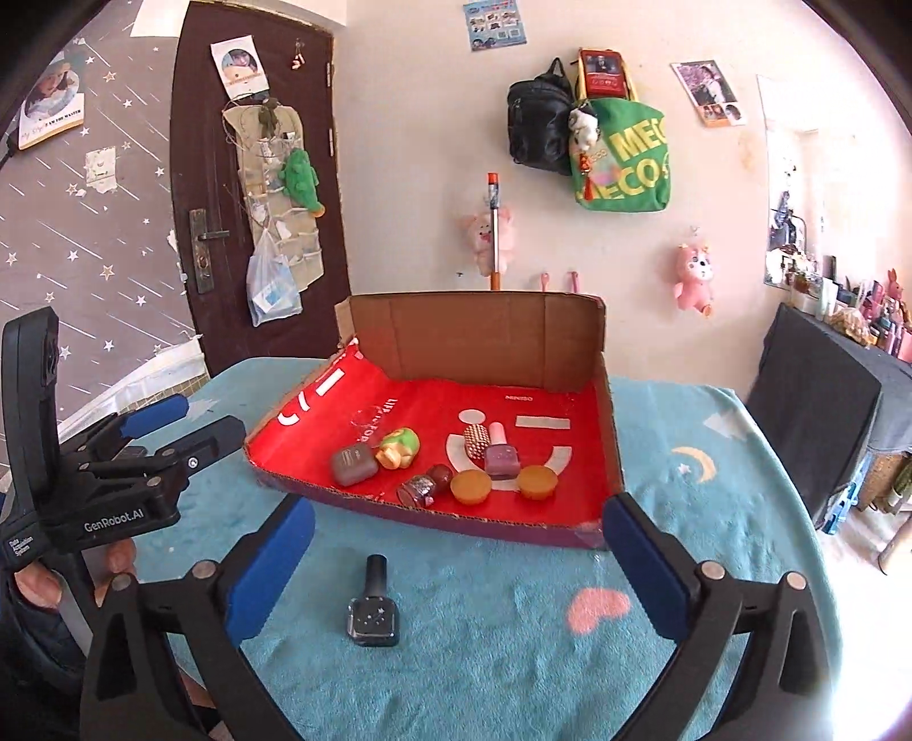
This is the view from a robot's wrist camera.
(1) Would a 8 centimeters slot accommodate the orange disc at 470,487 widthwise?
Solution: Yes
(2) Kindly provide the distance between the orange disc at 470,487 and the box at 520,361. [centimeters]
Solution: 21.6 centimeters
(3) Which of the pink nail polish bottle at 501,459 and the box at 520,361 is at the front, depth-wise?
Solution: The pink nail polish bottle
